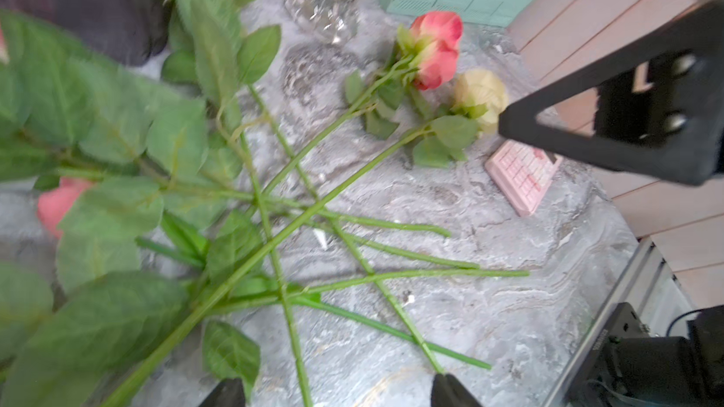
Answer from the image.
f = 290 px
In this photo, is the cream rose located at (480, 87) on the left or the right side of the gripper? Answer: Right.
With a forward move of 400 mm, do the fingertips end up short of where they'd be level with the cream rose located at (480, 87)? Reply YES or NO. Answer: NO.
